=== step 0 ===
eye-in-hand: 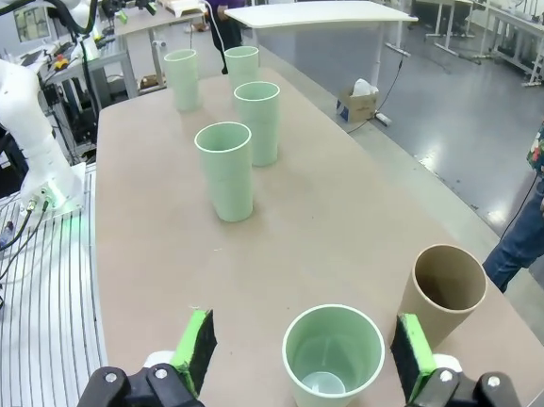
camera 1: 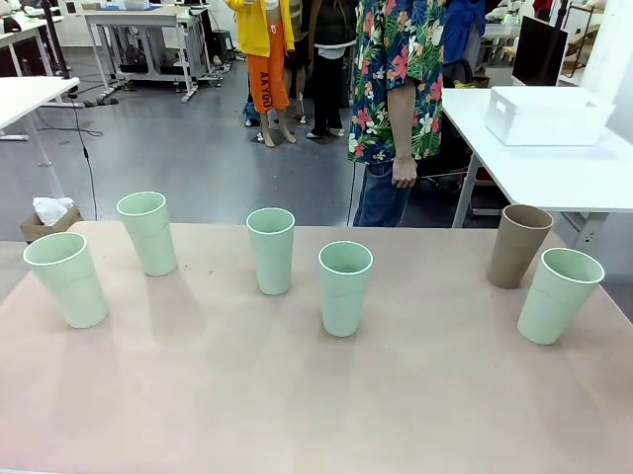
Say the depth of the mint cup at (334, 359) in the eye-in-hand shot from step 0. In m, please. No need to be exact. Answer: 0.4 meters.
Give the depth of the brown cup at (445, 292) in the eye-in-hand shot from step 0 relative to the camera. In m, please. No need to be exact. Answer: 0.4 meters.
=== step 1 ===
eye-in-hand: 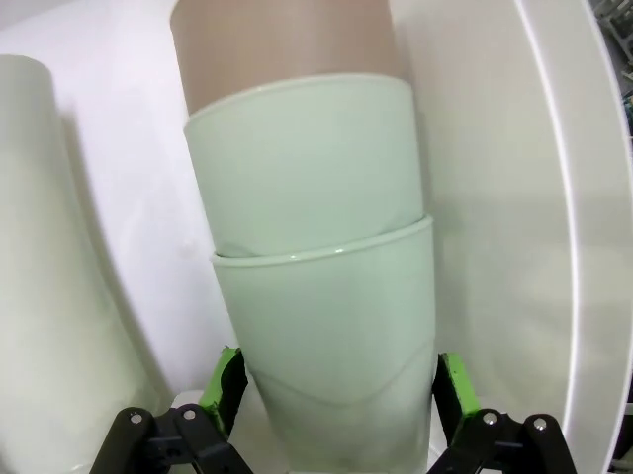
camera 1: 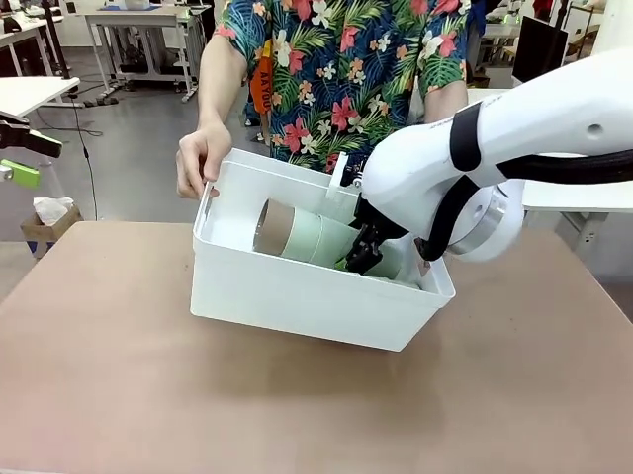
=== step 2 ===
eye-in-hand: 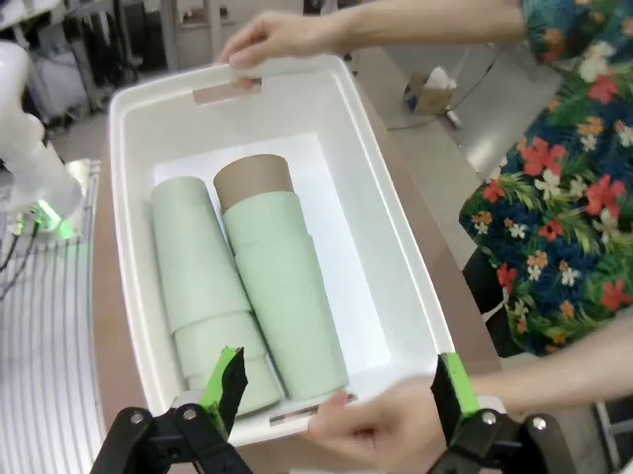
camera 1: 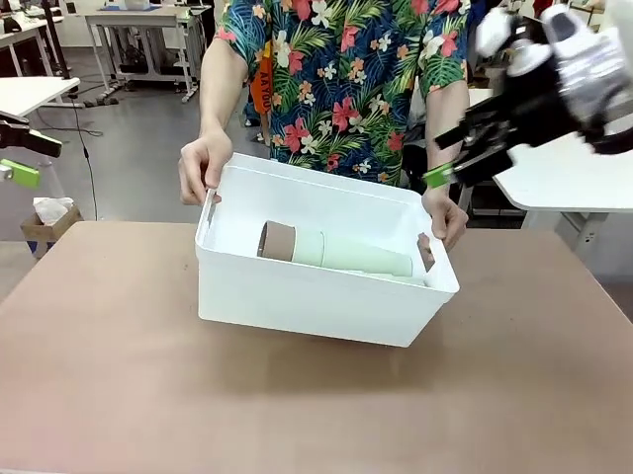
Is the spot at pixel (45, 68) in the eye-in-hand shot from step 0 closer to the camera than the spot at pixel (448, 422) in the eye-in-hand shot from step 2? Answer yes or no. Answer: No.
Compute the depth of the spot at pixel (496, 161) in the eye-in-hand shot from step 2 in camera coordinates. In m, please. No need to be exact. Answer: 2.1 meters.
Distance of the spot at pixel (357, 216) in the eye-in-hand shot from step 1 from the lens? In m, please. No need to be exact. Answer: 0.1 meters.
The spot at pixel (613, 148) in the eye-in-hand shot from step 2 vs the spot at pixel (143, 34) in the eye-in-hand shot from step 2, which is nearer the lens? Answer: The spot at pixel (613, 148) in the eye-in-hand shot from step 2.
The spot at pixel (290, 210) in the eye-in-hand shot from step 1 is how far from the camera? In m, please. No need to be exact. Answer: 0.1 meters.
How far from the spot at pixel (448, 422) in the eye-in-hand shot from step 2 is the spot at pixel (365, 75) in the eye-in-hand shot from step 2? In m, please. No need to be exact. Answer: 2.7 meters.
